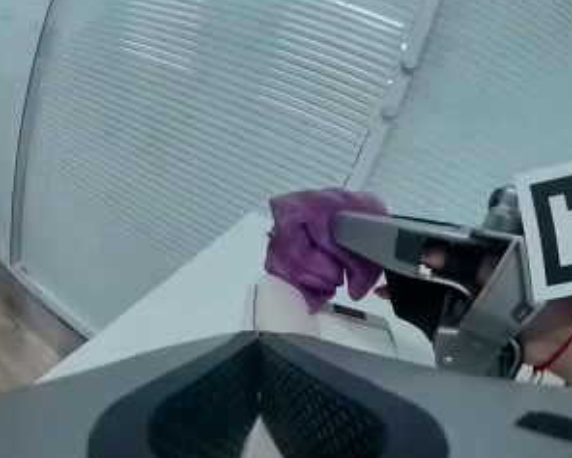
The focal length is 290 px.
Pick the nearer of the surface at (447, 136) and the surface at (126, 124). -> the surface at (447, 136)
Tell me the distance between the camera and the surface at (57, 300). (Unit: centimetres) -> 98.7 cm
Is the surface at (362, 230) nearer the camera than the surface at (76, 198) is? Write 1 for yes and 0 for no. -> 1
